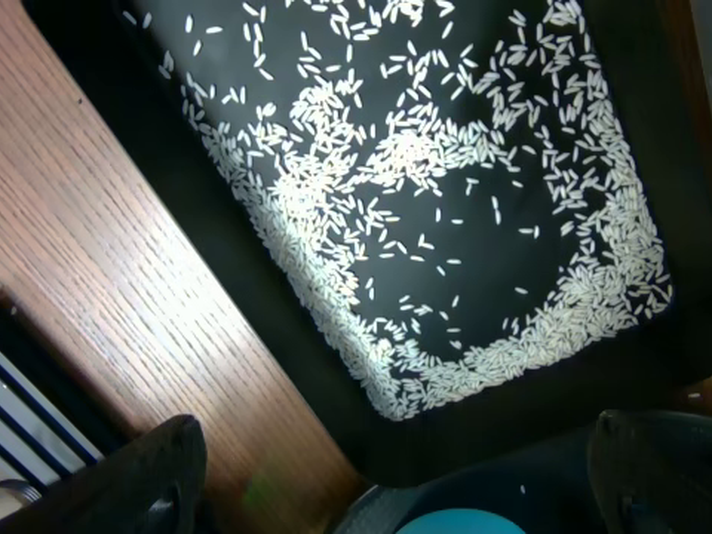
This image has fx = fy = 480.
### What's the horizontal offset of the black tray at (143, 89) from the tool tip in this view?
Something like 10 centimeters left.

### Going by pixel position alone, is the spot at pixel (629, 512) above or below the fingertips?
The spot at pixel (629, 512) appears below the fingertips in the frame.

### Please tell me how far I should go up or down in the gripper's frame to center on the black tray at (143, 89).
You'd move 5 centimeters up.

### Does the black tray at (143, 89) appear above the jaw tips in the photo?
Yes.

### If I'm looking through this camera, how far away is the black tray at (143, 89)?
Roughly 20 centimeters.

